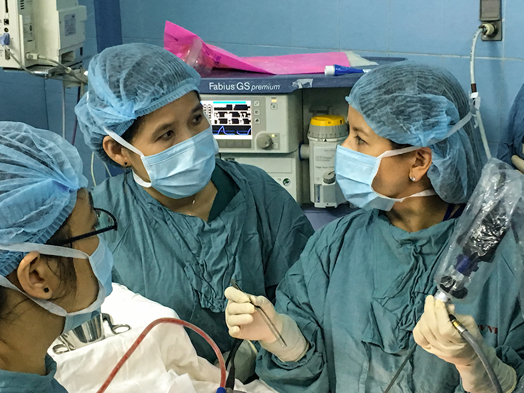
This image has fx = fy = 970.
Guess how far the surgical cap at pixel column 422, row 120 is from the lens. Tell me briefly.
The camera is 138 cm from the surgical cap at pixel column 422, row 120.
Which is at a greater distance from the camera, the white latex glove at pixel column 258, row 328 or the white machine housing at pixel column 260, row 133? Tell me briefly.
The farther one is the white machine housing.
